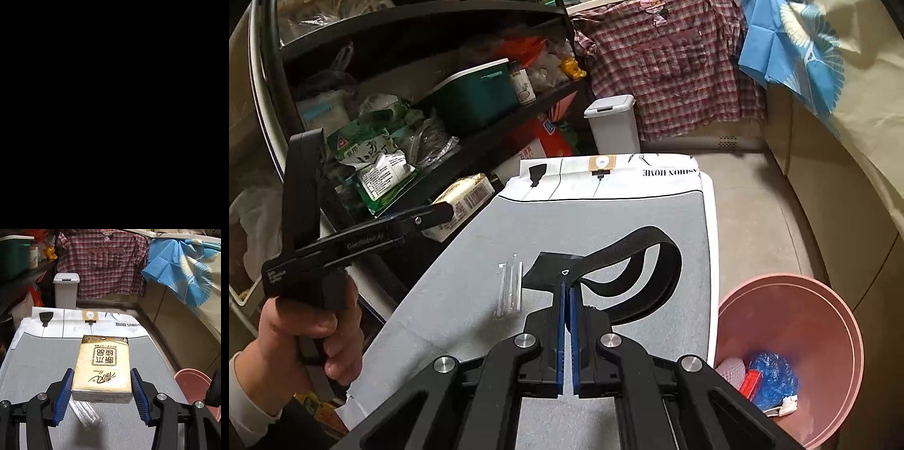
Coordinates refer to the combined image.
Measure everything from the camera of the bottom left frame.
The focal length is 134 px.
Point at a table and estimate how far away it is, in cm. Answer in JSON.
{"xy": [33, 370], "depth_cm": 28.8}
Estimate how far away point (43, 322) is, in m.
0.443
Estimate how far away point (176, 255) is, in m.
0.631
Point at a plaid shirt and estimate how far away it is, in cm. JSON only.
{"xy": [102, 265], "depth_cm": 102.1}
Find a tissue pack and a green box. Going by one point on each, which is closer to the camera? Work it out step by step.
Tissue pack: at (102, 367), depth ≈ 11.8 cm
Green box: at (5, 257), depth ≈ 28.3 cm
Compare the depths: 11.8 < 28.3
Answer: tissue pack
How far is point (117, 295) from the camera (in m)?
1.253
